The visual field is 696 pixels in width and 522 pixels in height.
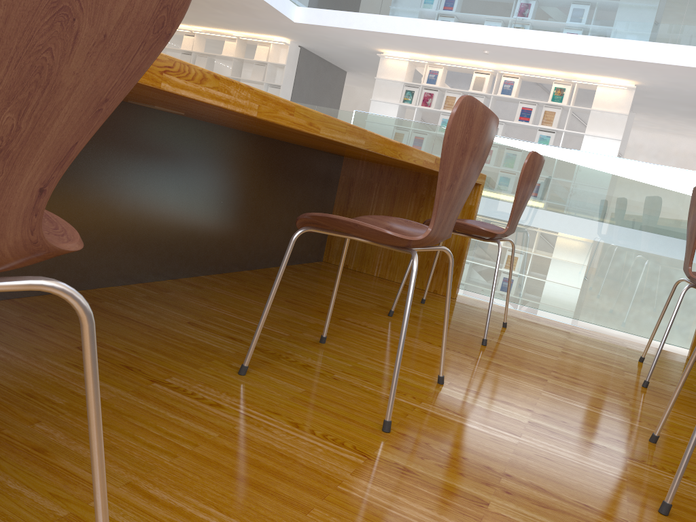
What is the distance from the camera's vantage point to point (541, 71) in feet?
27.2

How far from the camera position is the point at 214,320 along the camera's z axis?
174 cm

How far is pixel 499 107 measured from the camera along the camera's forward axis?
1075 centimetres

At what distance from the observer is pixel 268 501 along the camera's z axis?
2.95ft

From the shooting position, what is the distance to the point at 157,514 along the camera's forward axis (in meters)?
0.81

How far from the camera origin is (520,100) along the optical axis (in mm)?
8552

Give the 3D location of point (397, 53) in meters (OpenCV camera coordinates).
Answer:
(0.75, -3.15, 9.15)

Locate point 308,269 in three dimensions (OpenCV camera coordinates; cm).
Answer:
(-19, 4, 285)

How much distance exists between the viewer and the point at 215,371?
1357 mm

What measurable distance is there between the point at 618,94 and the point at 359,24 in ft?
11.7

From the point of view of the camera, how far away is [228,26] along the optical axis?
32.5 feet

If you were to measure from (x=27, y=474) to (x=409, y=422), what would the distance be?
29.3 inches

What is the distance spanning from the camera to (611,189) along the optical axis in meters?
2.74

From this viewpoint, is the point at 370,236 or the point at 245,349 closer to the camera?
the point at 370,236

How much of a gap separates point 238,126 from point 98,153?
396mm

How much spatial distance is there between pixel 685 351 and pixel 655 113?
470 cm

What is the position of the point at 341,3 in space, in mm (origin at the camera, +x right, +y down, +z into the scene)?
(-89, -3565, 8331)

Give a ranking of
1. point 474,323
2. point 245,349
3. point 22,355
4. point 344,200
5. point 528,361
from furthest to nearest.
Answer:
point 344,200 > point 474,323 > point 528,361 > point 245,349 > point 22,355

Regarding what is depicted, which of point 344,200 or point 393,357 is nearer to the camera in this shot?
point 393,357

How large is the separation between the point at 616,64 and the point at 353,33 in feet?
11.4

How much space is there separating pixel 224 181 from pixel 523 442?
142 centimetres

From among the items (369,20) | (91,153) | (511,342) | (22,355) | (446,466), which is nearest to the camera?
(446,466)

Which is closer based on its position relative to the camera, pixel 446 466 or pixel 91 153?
pixel 446 466
